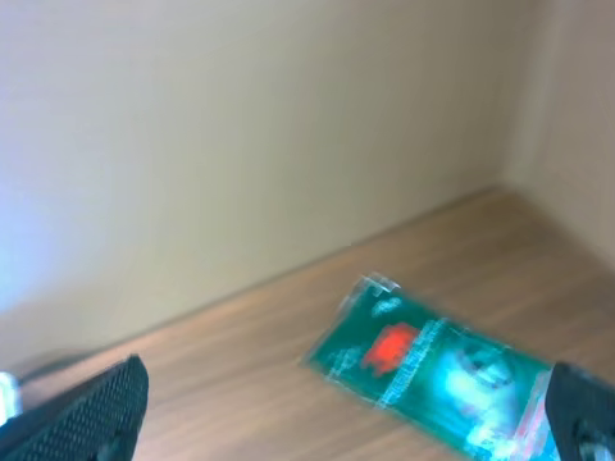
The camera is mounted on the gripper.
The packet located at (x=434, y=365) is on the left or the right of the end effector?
Pretty sure it's right.
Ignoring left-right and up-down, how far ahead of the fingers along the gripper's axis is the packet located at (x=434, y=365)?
Around 11in to go.
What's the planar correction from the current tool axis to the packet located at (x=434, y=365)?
It's 4in to the right and 10in down.
